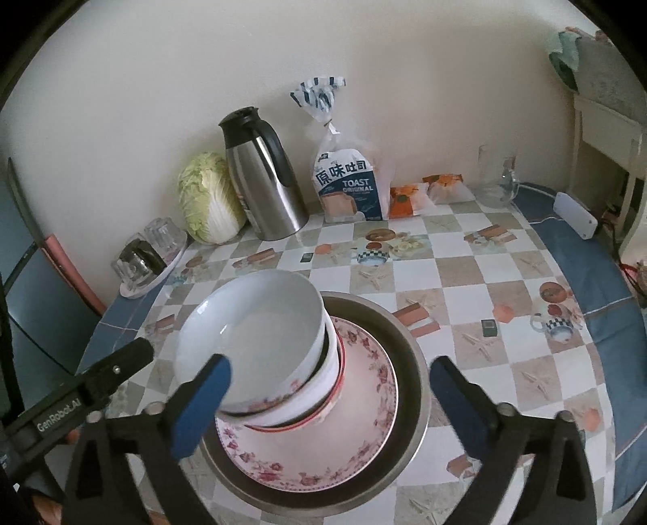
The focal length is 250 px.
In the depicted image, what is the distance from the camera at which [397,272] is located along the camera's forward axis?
0.35 metres

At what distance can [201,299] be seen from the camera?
16.89 inches

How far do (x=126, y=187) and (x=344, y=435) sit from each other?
2.883ft

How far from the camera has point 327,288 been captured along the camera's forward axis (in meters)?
0.37

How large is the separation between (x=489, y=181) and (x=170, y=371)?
2.270 feet

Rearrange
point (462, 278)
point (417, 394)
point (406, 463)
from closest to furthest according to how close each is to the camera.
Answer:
point (406, 463) < point (417, 394) < point (462, 278)

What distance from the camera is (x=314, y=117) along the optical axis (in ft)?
1.28

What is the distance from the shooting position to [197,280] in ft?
1.56

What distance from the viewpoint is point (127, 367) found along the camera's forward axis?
0.355 feet

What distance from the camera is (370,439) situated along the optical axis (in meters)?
0.18

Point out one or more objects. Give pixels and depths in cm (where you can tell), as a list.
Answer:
- white box (576, 215)
- steel thermos jug (262, 174): 41.5 cm
- tilted white bowl (258, 330): 17.4 cm
- metal pan (409, 355): 20.6 cm
- toast bag (348, 182): 40.4 cm
- flower-rimmed plate (364, 428): 18.8 cm

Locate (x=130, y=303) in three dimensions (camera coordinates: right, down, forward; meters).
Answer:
(-0.523, 0.052, 0.500)

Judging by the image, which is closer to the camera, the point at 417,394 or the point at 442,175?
the point at 417,394

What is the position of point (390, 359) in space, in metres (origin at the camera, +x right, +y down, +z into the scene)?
(0.056, 0.068, 0.212)

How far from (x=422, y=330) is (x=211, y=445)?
0.27 m

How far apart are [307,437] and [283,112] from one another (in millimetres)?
552

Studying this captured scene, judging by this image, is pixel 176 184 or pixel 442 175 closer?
pixel 442 175

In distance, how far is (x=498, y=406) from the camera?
63mm
